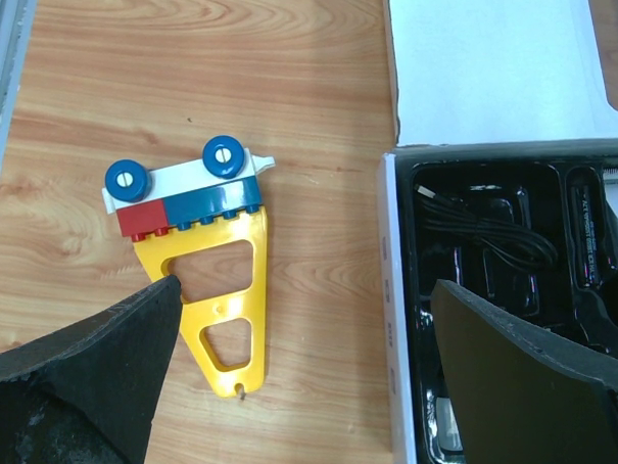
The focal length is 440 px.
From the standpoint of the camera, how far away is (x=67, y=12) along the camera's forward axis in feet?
1.185

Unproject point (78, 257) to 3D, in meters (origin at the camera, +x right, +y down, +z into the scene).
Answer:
(-0.175, 0.019, 0.333)

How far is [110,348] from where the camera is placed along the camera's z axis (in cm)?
9.5

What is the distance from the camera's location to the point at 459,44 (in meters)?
0.294

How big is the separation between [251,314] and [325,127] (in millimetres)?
155

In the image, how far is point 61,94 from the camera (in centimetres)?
35.1

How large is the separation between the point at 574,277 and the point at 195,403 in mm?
273

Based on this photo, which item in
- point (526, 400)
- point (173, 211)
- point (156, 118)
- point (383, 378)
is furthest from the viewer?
point (156, 118)

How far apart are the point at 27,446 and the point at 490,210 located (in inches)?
12.30

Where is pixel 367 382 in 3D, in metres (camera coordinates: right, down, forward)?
(0.042, 0.110, 0.321)

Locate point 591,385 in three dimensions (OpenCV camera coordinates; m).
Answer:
(0.044, 0.024, 0.067)

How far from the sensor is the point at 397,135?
11.22 inches

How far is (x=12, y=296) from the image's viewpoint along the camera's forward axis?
1.080 ft

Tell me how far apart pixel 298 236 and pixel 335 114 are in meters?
0.101

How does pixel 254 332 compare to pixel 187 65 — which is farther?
pixel 187 65

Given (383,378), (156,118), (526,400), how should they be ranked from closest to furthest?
(526,400), (383,378), (156,118)

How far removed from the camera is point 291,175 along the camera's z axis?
0.343 metres

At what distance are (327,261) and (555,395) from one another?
0.259m

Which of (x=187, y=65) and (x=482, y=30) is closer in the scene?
(x=482, y=30)

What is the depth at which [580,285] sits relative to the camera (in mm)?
281

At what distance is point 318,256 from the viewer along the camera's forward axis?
1.095 ft

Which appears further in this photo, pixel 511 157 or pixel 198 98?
pixel 198 98

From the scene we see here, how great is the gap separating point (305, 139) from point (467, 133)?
0.122m
